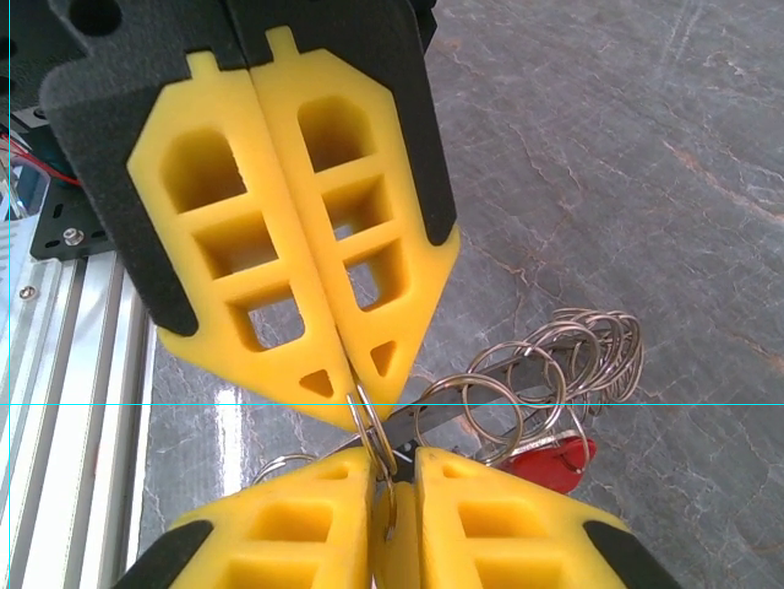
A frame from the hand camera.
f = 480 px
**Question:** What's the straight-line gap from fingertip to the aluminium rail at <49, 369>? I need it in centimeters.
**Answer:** roughly 30.9 cm

